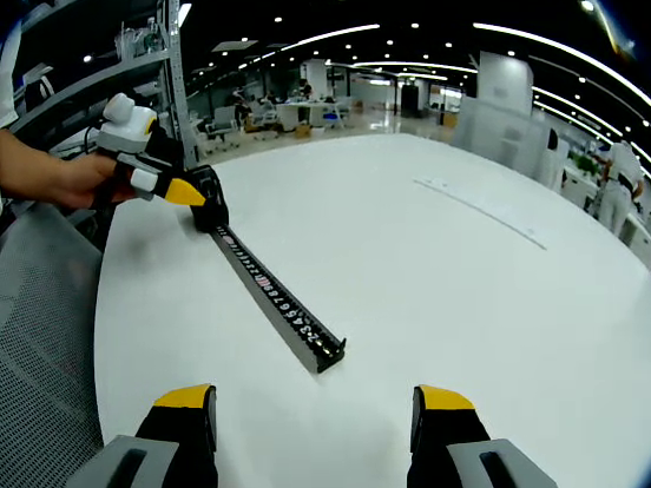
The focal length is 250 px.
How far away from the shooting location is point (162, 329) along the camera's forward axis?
179 mm

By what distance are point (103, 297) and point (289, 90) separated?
20.862ft

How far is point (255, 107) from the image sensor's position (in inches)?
189.54

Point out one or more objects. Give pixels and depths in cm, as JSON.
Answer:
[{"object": "blade", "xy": [277, 302], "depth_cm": 20.2}]

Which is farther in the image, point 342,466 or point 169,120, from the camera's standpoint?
point 169,120

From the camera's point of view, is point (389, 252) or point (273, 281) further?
point (389, 252)

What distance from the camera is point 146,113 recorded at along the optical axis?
22.1 centimetres

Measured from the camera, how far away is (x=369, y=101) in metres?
5.245

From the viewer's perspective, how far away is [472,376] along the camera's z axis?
0.466 feet

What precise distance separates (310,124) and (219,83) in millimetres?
2598

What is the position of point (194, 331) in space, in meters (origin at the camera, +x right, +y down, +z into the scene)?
(-0.110, 0.072, 0.179)

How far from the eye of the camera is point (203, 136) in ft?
14.418

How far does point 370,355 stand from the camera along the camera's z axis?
0.542 ft

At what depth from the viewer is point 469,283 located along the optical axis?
0.221 metres

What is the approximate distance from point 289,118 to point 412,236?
4995 millimetres

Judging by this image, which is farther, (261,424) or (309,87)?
(309,87)

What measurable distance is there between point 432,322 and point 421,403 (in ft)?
0.395

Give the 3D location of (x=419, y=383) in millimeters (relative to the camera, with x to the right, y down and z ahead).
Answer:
(66, 94, 144)
